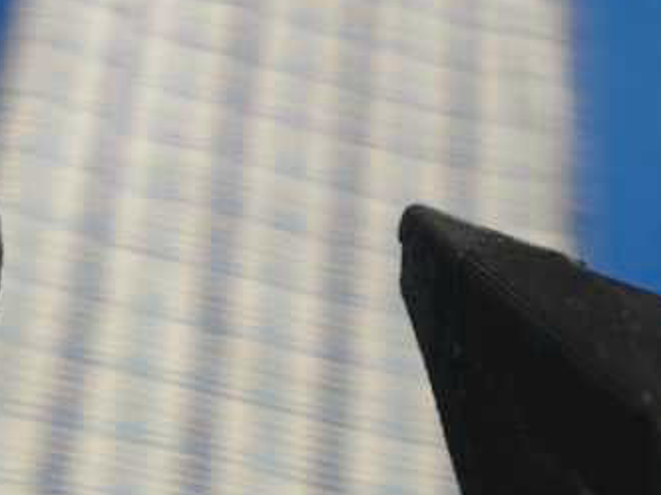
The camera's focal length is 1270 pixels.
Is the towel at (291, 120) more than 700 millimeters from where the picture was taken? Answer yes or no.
no
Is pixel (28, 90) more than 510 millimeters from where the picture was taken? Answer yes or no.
no
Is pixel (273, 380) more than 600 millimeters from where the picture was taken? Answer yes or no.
no
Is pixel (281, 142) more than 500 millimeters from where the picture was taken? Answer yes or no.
no
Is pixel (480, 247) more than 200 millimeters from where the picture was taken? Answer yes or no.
no
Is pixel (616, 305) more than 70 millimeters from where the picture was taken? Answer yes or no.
yes
